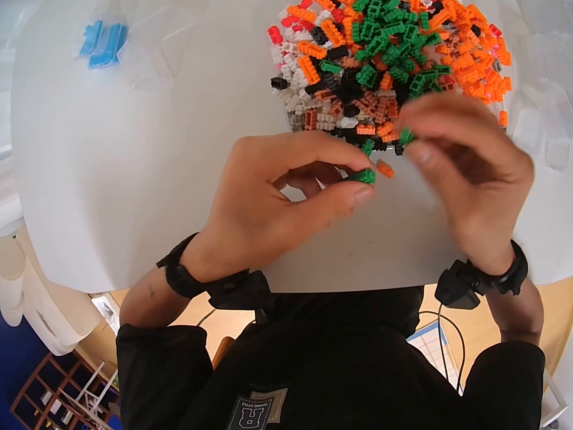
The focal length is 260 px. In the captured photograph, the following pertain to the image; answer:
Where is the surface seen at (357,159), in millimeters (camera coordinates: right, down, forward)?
(42, -33, 145)

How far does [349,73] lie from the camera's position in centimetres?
15.5

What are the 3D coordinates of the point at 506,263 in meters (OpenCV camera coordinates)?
(0.171, 0.040, 0.140)

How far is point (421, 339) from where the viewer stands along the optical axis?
110.5 centimetres

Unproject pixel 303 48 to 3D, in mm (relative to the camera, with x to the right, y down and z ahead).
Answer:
(10, -115, 149)

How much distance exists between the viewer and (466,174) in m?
0.151

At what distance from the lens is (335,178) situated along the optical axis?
173 millimetres

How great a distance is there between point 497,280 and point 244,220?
0.211 meters

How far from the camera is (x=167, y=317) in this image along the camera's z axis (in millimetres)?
260

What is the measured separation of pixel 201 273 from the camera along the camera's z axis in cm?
17.7

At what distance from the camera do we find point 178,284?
0.191 meters

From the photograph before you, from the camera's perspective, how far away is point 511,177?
10.4cm

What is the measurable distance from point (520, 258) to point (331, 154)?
0.602ft

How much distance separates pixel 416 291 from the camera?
1.216ft
